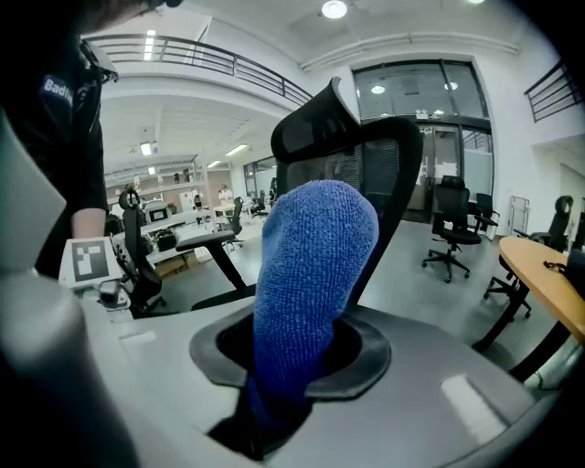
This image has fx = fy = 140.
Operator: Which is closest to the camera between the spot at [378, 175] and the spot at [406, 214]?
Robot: The spot at [378, 175]
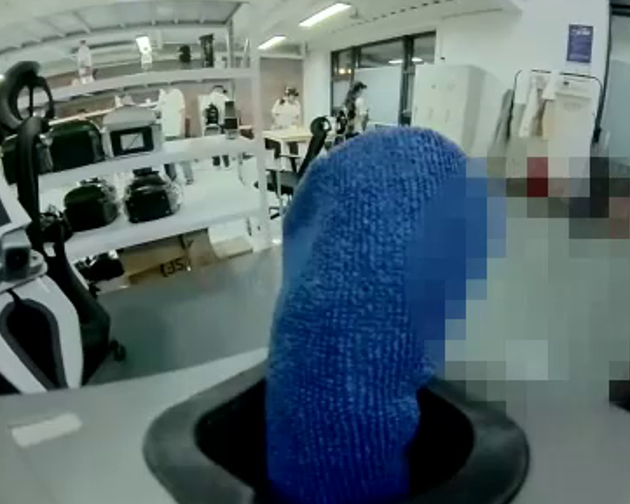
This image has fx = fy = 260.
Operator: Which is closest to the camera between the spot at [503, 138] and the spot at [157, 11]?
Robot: The spot at [157, 11]
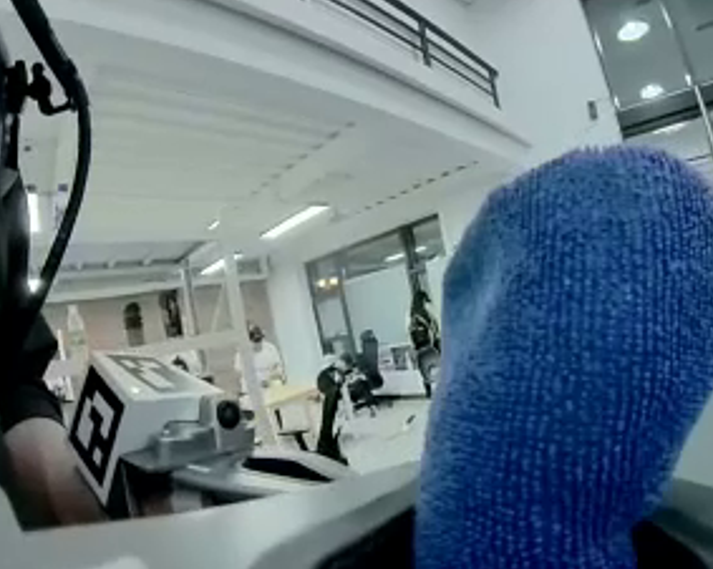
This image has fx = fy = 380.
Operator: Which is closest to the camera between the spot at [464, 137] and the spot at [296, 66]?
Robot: The spot at [296, 66]
